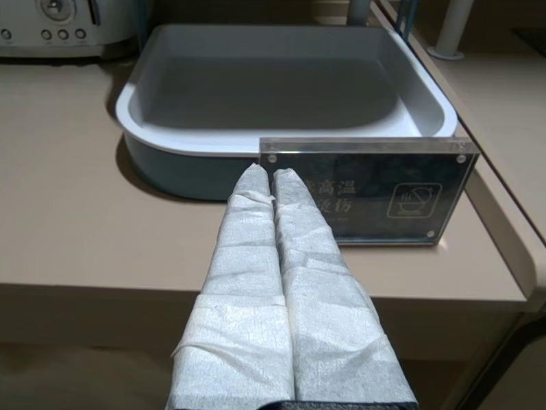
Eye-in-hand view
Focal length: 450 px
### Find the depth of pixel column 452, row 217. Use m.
0.378

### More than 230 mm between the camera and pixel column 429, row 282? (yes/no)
yes

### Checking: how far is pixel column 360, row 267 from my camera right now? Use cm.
33.0

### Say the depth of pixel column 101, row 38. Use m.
0.559

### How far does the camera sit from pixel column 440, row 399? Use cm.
40.0

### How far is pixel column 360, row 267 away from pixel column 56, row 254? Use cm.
22.4

